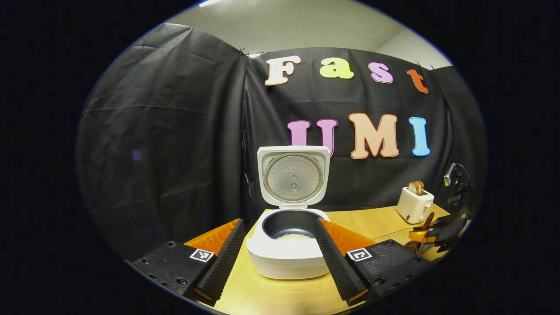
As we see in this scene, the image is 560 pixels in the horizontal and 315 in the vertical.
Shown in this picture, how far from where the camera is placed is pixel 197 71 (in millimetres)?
466

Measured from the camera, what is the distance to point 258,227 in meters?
0.36

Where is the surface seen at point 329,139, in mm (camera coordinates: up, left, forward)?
(132, -286, 774)

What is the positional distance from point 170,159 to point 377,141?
103.0 centimetres

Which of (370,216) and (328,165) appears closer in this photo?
(328,165)

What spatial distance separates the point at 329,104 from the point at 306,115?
16.8cm

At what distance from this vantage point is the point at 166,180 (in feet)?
1.28

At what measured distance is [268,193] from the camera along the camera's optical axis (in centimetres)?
47.5

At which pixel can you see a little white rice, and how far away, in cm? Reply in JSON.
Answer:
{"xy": [292, 236], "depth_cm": 44.6}

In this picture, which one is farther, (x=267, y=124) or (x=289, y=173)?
(x=267, y=124)

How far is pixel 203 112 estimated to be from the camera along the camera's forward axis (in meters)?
0.57

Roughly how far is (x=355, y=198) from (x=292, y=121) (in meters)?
0.68

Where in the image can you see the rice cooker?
(288, 258)

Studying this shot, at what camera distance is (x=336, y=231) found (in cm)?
10.8

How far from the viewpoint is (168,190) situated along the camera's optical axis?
0.39 metres

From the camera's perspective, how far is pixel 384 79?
598mm

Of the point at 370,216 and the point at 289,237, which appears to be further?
the point at 370,216

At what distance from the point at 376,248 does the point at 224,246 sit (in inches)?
4.52

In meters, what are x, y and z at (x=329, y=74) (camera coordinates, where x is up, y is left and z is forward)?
(0.633, -0.320, 0.722)
